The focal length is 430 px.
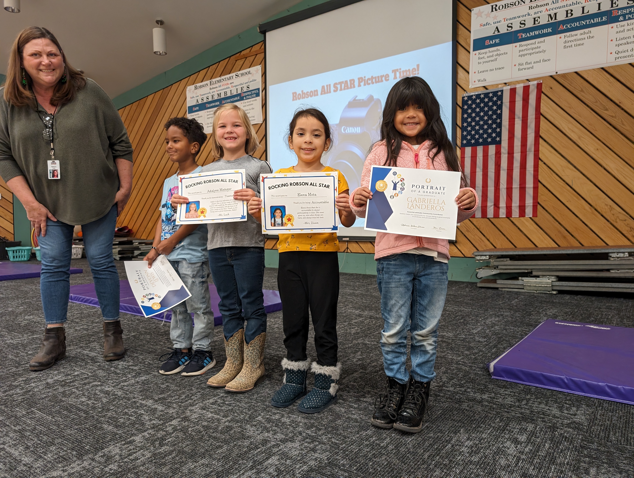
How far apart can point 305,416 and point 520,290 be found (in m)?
2.75

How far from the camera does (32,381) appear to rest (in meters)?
1.65

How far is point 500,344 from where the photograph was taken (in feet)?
6.75

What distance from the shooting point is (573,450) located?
3.67 ft

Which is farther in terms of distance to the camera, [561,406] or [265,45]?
[265,45]

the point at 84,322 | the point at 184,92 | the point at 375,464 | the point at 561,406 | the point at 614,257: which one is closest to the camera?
the point at 375,464

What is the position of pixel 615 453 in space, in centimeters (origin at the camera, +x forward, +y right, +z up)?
(110, 76, -54)

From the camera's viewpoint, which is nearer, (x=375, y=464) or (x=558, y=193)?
(x=375, y=464)

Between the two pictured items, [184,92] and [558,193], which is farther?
[184,92]

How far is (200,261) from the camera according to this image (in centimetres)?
178

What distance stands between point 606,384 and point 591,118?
110 inches

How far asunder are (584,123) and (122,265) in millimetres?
5658

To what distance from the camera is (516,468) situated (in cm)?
104

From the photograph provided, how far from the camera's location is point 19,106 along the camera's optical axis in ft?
5.89

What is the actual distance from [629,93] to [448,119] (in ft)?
4.43

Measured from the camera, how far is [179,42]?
6070 mm

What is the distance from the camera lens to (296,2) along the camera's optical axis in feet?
16.6

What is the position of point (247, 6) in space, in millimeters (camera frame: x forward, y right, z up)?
(5199, -835, 2791)

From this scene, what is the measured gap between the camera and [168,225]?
183cm

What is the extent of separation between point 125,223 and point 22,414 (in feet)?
22.7

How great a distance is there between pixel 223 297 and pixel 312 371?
0.43 m

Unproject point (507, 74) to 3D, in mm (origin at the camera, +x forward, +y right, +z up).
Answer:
(3740, 1652, 1425)

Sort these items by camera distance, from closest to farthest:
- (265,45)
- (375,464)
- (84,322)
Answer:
(375,464) → (84,322) → (265,45)
